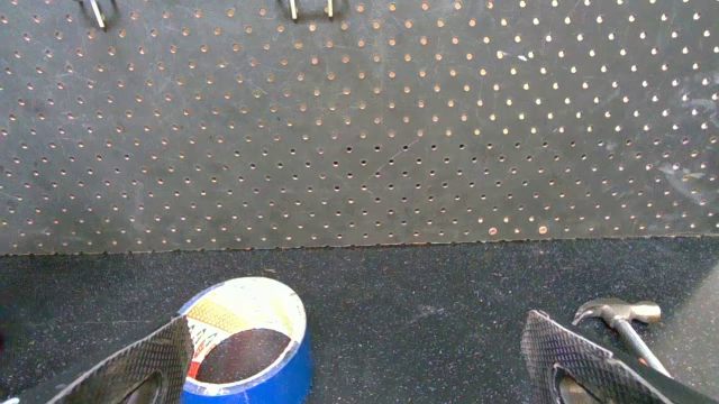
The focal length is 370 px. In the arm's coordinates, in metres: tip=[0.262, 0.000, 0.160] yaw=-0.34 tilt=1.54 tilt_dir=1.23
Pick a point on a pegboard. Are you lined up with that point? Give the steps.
Pegboard: at (371, 134)
Going straight down, the gripper lands: below the picture
Gap right in the picture ≈ 0.007 m
Gap up in the picture ≈ 0.251 m
Picture right, in the arm's axes = (cos(yaw), sin(yaw)) = (cos(-0.34), sin(-0.34)) = (0.943, -0.333)
Picture up, in the arm's axes = (-sin(yaw), cos(yaw)) = (0.333, 0.943)
Move = gap right × picture right + gap up × picture up = 0.007 × (0.943, -0.333) + 0.251 × (0.333, 0.943) = (0.090, 0.234) m
Goal = tip + move = (0.262, 0.000) + (0.090, 0.234) = (0.352, 0.234) m
Length of the move = √(0.090² + 0.234²) = 0.251 m
Lined up (within 0.02 m)? 0.251 ≥ 0.02, so no
